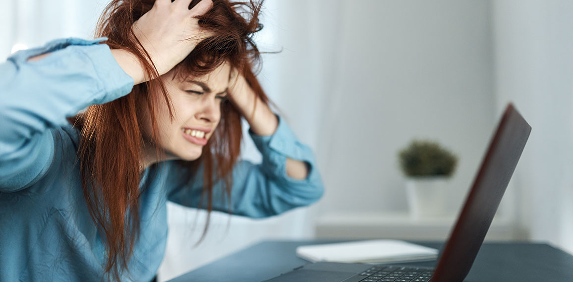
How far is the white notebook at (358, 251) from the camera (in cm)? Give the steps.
Edges: (295, 251), (439, 251)
True size ~ 29.4 cm
Size in pixels = 439 - 295 = 144 px
Focal length ~ 460 px
Distance = focal length * true size / size in pixels = 460 * 29.4 / 144 = 93.9 cm
